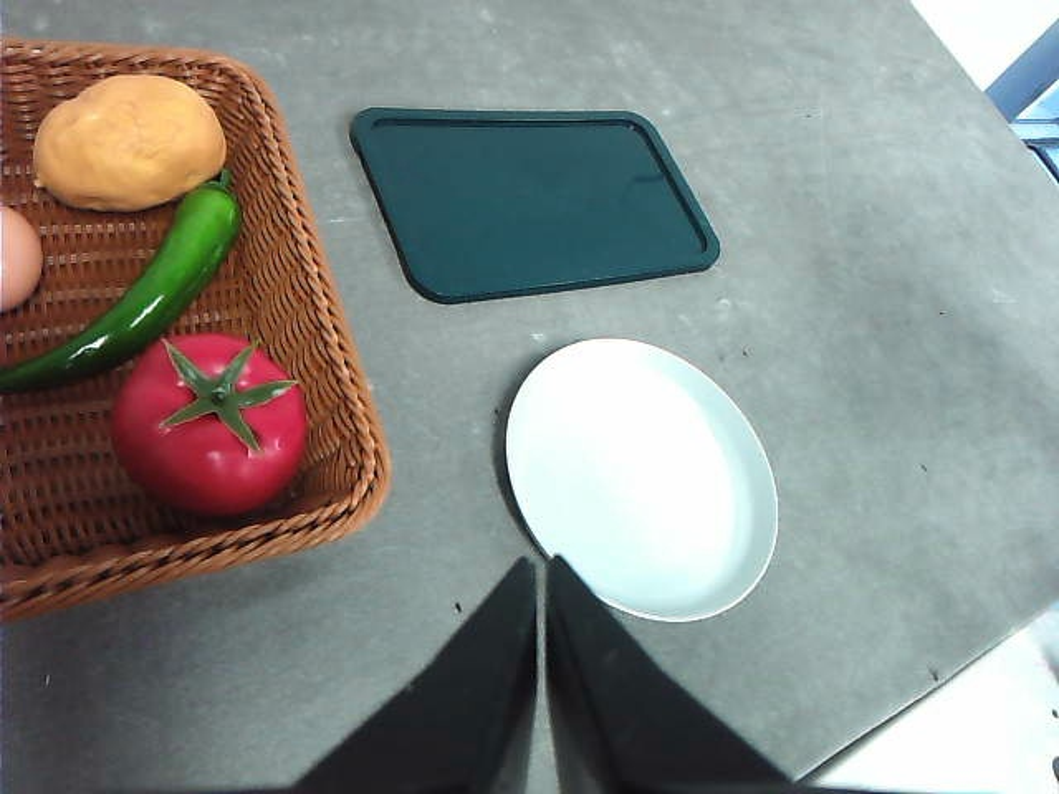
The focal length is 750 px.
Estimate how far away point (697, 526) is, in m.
0.474
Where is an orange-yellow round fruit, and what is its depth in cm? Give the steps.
Pixel: (129, 143)
Endpoints: (130, 75), (130, 210)
Size in pixels = 210 - 75 = 135 px
Real size ≈ 6.8 cm
Depth = focal length × real size / size in pixels = 750 × 6.8 / 135 = 37.8 cm
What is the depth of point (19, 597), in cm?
27.5
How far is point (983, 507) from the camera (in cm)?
59.2
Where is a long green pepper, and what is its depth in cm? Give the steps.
Pixel: (149, 298)
Endpoints: (44, 386), (238, 206)
Size in pixels = √((238 - 44)² + (386 - 206)²) = 265 px
Real size ≈ 13.4 cm
Depth = focal length × real size / size in pixels = 750 × 13.4 / 265 = 37.9 cm
